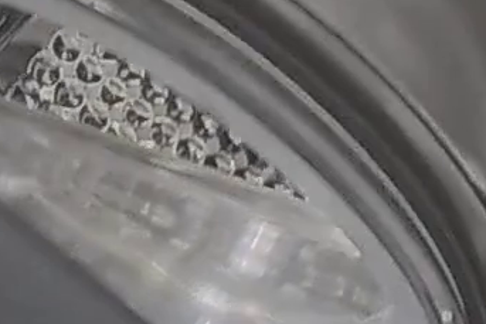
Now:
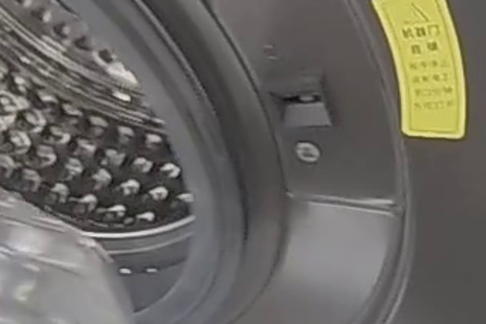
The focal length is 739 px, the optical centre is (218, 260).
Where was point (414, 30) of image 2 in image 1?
out of view
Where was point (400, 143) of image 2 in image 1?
out of view
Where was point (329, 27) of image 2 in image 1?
out of view
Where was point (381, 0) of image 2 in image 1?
out of view
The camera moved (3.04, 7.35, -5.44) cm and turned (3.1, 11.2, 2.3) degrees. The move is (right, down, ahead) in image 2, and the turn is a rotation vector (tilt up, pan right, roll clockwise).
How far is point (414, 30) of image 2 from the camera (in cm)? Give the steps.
In image 1: out of view, so can't triangulate
Estimated depth ≈ 20.0 cm
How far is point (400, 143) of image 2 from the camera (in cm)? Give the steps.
In image 1: out of view, so can't triangulate
Estimated depth ≈ 23.7 cm
